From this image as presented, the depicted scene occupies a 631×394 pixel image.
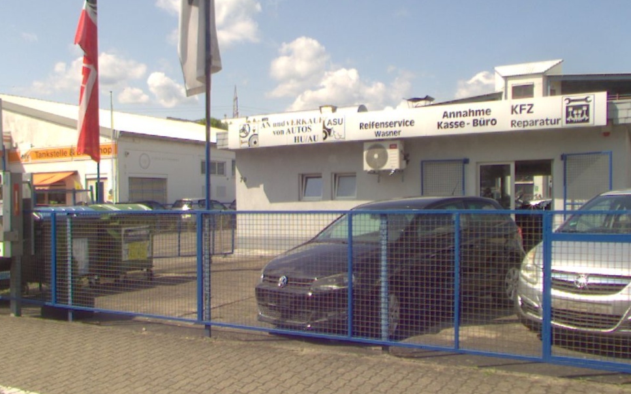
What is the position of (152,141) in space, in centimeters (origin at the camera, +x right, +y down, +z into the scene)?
(-823, -271, 3189)

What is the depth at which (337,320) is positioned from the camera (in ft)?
21.0

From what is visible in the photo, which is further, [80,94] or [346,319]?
[80,94]

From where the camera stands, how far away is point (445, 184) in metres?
15.0

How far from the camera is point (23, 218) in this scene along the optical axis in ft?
25.8

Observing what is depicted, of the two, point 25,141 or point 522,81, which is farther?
point 522,81

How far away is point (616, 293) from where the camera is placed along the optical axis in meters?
5.20

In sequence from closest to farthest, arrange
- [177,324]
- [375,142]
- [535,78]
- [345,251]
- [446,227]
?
[446,227]
[345,251]
[177,324]
[375,142]
[535,78]

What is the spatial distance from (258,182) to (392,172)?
3873mm

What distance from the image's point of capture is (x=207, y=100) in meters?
6.50

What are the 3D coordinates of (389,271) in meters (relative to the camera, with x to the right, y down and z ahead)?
(0.64, 0.62, 5.59)

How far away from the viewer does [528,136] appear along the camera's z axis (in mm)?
14125

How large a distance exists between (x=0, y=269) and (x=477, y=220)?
19.3ft

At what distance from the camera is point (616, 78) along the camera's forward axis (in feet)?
235

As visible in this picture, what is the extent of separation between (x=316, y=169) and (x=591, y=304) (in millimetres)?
11487

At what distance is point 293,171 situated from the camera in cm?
1686

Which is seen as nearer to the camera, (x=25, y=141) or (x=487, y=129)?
(x=487, y=129)

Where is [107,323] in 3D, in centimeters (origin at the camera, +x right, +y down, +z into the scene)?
(-257, 150, 775)

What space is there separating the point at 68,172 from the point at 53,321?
2545 centimetres

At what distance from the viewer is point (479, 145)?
14.6 m

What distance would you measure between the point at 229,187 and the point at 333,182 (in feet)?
72.3

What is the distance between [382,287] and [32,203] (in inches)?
181

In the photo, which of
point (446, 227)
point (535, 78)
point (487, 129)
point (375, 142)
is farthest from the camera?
point (535, 78)
